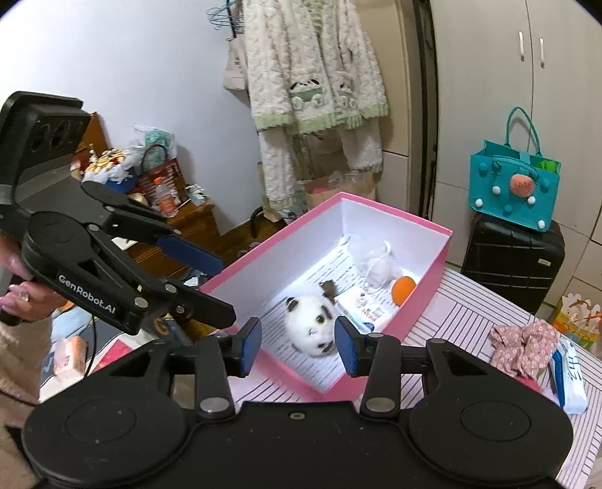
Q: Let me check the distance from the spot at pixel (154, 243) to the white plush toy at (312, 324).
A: ~20.1cm
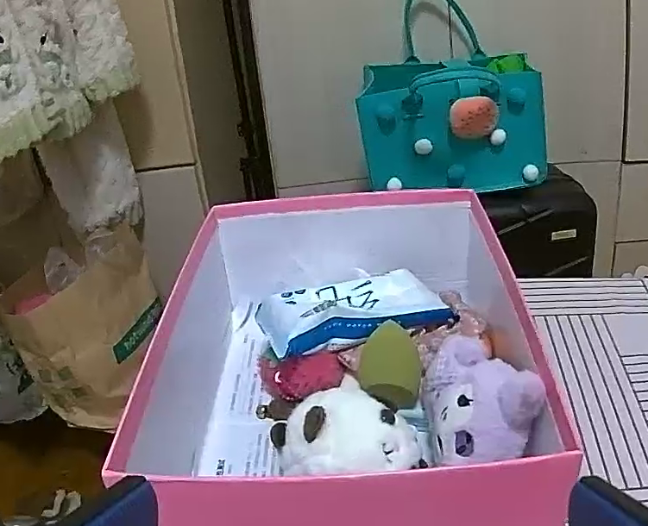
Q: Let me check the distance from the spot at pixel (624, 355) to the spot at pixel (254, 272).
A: ~30.5cm
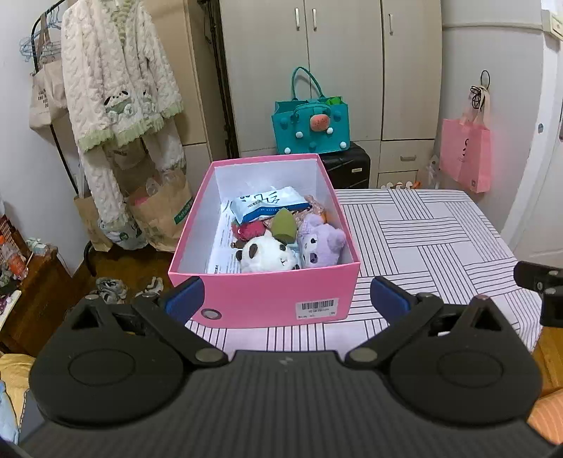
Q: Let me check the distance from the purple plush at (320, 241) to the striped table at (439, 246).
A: ~24.9cm
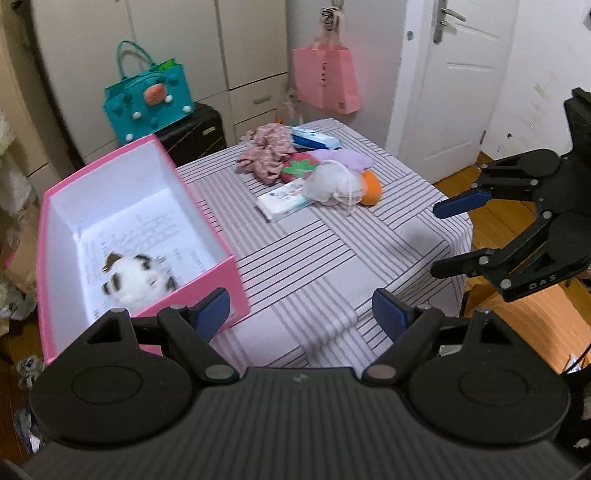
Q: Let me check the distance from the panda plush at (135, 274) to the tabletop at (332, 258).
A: ~23.7cm
